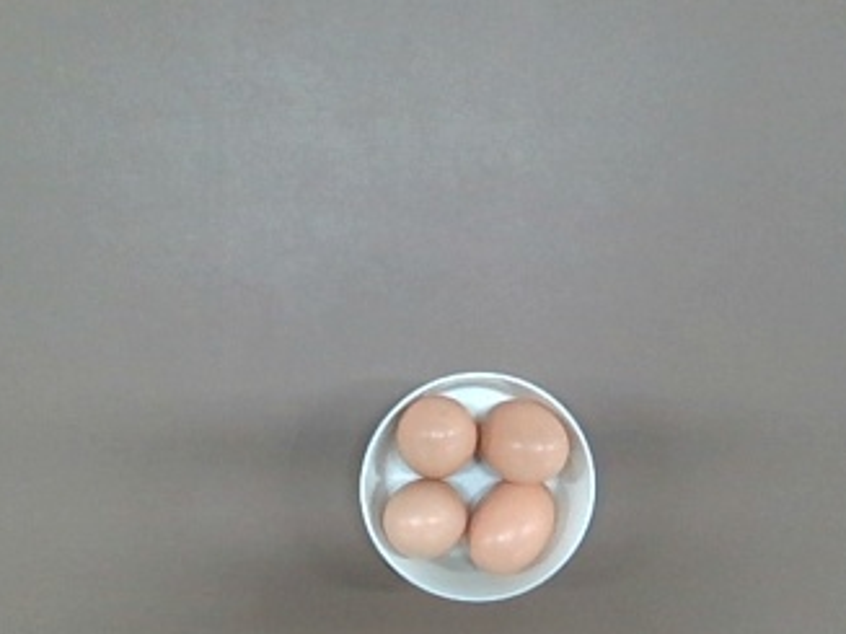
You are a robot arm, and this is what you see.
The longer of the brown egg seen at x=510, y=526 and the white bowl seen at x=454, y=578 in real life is the white bowl.
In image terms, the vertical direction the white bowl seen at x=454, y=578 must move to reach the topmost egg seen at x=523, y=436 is up.
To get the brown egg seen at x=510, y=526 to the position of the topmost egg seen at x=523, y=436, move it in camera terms 6 mm to the right, 46 mm up and 4 mm back.
